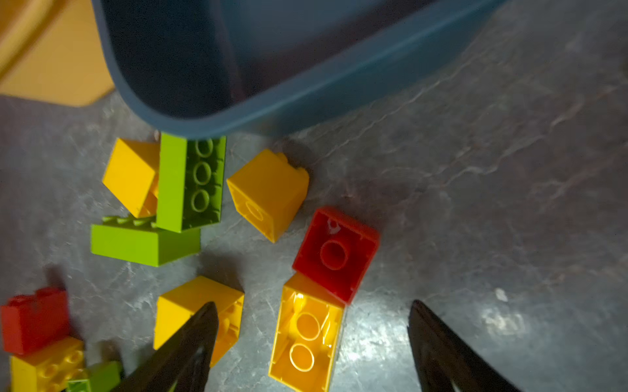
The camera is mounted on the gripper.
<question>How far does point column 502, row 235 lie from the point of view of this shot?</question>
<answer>Close to 4.0 in.</answer>
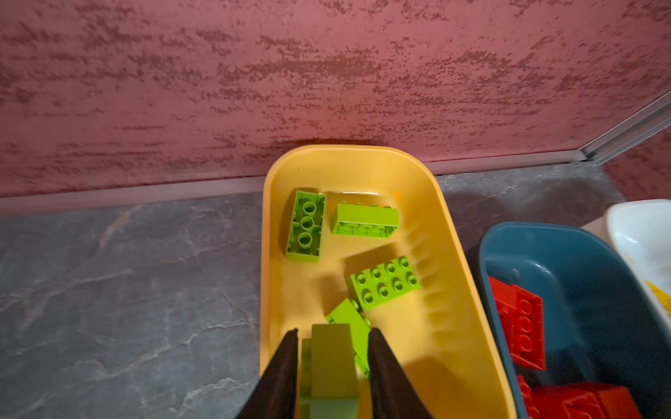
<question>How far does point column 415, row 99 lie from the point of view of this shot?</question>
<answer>Close to 9.4 in.</answer>
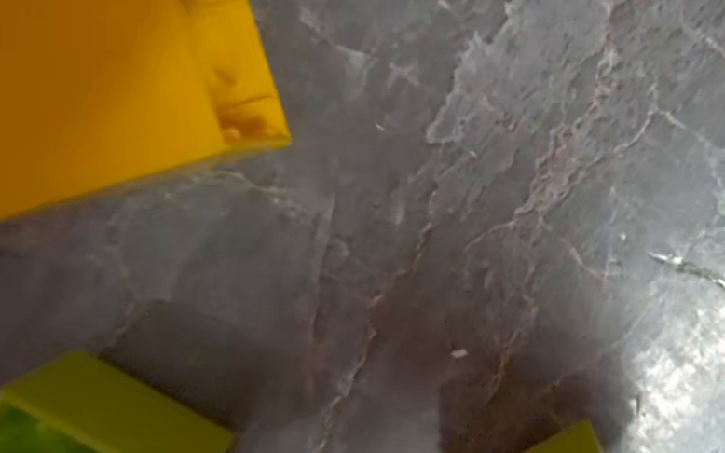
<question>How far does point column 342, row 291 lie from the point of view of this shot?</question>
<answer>Close to 4.9 in.</answer>
